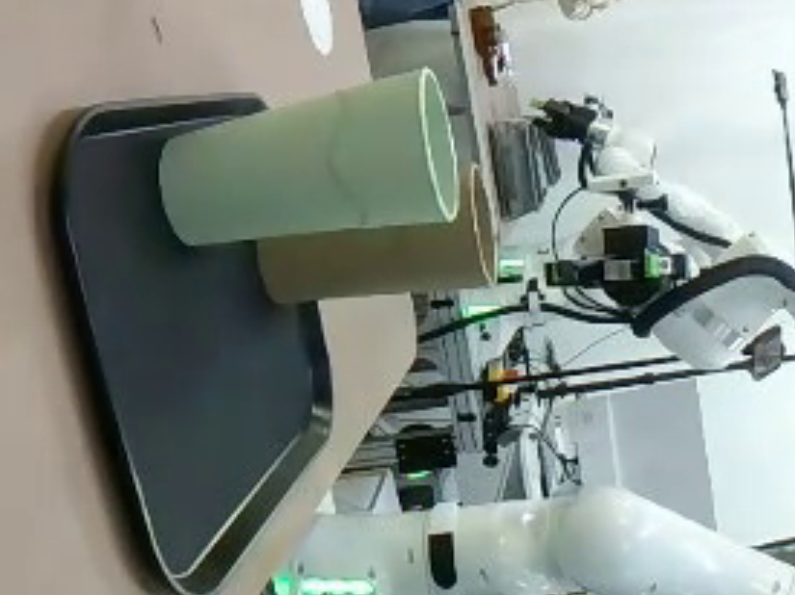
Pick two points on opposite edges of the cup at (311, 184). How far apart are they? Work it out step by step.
True span: about 7.2 cm
Opposite edges: (293, 106), (323, 233)
Span in pixels = sqrt((323 - 293)^2 + (233 - 106)^2) = 130 px
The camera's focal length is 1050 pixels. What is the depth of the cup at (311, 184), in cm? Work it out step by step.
Distance from the camera = focal length * true span / span in pixels = 1050 * 7.2 / 130 = 58.2 cm
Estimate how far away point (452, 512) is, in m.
1.10
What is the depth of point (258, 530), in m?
0.62
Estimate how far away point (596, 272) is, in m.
1.09
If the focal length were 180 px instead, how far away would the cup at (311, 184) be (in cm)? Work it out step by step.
Distance from the camera = focal length * true span / span in pixels = 180 * 7.2 / 130 = 10.0 cm
